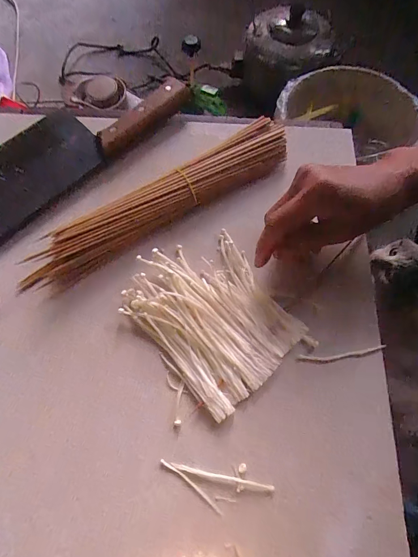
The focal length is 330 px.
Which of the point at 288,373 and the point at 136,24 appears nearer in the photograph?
the point at 288,373

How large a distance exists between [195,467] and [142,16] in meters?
1.203

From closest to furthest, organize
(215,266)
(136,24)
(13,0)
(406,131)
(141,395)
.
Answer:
1. (141,395)
2. (215,266)
3. (406,131)
4. (13,0)
5. (136,24)

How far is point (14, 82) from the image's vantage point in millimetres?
925

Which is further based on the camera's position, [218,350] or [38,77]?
[38,77]

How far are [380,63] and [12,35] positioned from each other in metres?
0.967

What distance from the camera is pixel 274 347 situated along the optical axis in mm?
288

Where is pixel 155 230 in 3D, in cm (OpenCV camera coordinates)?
(-5.1, -4.6, 31.7)

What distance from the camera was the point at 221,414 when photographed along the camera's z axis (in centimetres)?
26.8

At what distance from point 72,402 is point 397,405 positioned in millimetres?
454

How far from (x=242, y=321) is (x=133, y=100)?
0.408m

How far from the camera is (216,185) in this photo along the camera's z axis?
329 millimetres

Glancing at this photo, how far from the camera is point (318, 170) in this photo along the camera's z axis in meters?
0.256

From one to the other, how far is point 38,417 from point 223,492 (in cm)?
16.2

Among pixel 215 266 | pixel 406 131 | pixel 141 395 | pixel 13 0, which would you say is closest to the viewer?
pixel 141 395

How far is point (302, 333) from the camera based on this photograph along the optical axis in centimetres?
29.3

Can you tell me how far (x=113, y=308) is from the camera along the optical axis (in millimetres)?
303

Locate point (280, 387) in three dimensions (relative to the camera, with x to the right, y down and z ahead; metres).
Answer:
(0.061, 0.093, 0.286)

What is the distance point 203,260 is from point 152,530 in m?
0.217

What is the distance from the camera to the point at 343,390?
0.288 m

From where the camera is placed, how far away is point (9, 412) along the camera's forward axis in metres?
0.279

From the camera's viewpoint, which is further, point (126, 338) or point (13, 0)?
point (13, 0)

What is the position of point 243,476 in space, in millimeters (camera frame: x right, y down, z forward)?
(26, 153, 258)
